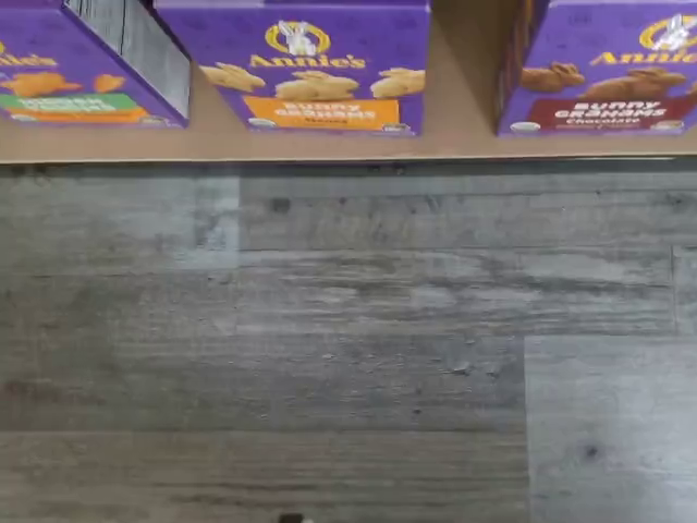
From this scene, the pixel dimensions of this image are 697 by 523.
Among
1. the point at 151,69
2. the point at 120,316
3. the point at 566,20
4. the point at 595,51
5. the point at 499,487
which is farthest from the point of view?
the point at 120,316

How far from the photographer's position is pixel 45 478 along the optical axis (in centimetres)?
57.4

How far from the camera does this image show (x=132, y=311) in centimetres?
58.4

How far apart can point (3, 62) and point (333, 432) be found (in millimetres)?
363

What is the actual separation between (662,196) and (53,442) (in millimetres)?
564

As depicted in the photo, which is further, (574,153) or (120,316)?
(120,316)

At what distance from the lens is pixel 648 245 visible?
0.555 metres

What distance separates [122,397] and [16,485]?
0.120m

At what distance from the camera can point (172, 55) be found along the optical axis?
487 millimetres

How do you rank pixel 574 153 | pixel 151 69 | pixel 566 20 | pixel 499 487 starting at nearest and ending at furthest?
pixel 566 20, pixel 151 69, pixel 574 153, pixel 499 487

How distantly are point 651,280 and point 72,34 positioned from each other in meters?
0.465

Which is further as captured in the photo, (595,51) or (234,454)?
(234,454)

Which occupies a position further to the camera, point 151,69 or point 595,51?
point 151,69

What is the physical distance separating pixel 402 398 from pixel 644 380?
199 mm

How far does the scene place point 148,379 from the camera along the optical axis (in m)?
0.576

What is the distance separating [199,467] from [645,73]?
0.451 m

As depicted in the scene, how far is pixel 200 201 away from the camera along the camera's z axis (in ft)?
1.934

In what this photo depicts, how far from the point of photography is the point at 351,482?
0.554m

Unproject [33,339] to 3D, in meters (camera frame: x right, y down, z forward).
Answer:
(-0.289, 0.059, 0.588)

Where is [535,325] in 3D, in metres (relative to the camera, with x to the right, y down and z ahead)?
(0.150, 0.044, 0.555)

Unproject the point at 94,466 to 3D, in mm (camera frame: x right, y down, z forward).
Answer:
(-228, 167, 572)

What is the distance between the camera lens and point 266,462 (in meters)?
0.561

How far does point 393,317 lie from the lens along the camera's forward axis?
1.854ft
